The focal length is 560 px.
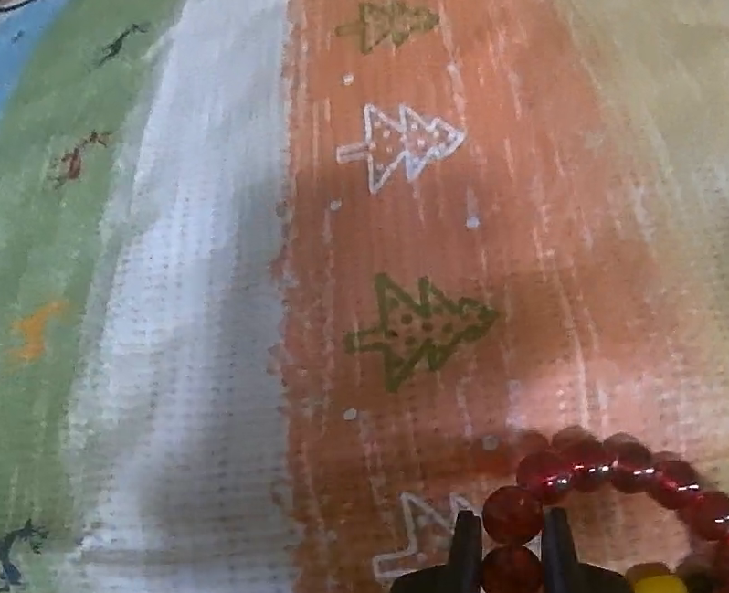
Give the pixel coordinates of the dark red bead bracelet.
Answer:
(619,522)

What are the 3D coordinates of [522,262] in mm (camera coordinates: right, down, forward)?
(45, -10, 158)

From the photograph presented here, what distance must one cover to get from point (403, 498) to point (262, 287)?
0.251 ft

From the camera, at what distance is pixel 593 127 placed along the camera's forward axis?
17.7 centimetres

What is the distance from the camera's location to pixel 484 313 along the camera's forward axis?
15.3cm

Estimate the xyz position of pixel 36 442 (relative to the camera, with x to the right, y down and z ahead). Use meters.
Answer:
(-0.114, 0.042, 0.163)

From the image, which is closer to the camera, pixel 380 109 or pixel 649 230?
pixel 649 230

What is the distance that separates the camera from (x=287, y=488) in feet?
0.46

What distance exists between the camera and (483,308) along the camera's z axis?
6.06 inches

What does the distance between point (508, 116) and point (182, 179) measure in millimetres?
118

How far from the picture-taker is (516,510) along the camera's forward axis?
0.11 m

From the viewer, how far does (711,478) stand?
0.391 ft

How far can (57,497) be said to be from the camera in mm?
152

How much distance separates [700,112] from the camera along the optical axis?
0.568ft

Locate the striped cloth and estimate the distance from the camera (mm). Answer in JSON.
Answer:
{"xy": [135, 339], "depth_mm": 172}

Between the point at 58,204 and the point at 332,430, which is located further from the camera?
the point at 58,204

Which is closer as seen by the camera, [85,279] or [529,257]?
[529,257]

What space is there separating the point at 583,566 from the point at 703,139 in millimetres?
157

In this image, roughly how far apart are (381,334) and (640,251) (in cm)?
8.0
